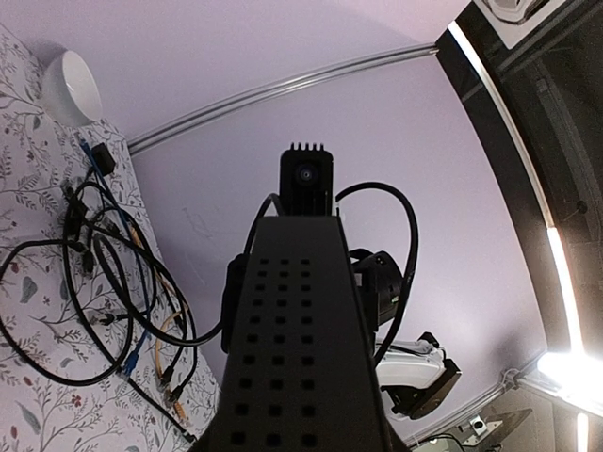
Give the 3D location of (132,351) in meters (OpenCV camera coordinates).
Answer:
(-0.211, 0.165, 0.348)

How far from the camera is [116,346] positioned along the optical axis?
0.34 m

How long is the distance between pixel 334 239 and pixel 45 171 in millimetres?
402

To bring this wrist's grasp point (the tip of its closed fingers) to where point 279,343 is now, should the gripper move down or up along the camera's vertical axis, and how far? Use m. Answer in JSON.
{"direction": "up", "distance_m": 0.028}

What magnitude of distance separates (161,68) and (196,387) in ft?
1.99

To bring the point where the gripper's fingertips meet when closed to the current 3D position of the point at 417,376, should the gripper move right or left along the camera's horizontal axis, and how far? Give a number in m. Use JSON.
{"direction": "right", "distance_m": 0.162}

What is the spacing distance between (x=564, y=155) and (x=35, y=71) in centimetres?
272.4

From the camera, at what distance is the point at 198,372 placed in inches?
22.46

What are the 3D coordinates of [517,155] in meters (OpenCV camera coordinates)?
(1.628, -0.489, 1.973)

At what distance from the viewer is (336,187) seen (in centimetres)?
78.7

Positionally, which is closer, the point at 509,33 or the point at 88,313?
the point at 88,313

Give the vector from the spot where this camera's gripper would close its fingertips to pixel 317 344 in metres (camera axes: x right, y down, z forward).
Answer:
(0.003, -0.028, -0.035)

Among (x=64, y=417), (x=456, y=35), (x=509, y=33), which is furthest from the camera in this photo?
(x=456, y=35)

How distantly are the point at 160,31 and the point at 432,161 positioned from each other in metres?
0.73

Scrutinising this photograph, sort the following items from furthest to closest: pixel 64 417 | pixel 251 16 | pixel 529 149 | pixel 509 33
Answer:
1. pixel 529 149
2. pixel 509 33
3. pixel 251 16
4. pixel 64 417

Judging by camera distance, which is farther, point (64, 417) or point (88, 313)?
point (88, 313)

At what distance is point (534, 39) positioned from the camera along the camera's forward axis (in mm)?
1365

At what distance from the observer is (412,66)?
33.49 inches

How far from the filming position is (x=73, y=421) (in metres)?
0.20

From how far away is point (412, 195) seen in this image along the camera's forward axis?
2.649 ft

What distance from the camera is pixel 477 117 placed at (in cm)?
218.4

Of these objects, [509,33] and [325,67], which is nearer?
[325,67]

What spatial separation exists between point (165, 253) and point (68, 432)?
56.9cm

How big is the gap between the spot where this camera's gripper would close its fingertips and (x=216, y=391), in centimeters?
63.2

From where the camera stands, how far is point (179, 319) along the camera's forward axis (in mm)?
583

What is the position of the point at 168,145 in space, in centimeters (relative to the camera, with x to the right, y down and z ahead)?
(-33.4, -19.5, 76.2)

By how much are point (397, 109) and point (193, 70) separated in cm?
54.7
